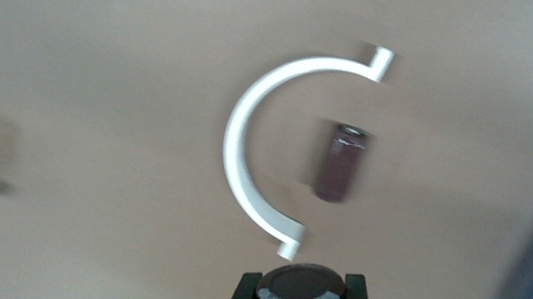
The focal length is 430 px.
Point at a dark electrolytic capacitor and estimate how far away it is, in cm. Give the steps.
Position in the image: (348, 142)
Endpoints: (325, 200), (354, 127)
Size in the image = sqrt((354 - 325)**2 + (200 - 127)**2) = 79 px
True size ~ 6.5 cm
Distance from the camera = focal length * true size / size in the image = 430 * 6.5 / 79 = 35.4 cm
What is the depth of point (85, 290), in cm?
43.0
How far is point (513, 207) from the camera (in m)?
0.38
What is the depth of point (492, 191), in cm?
37.3
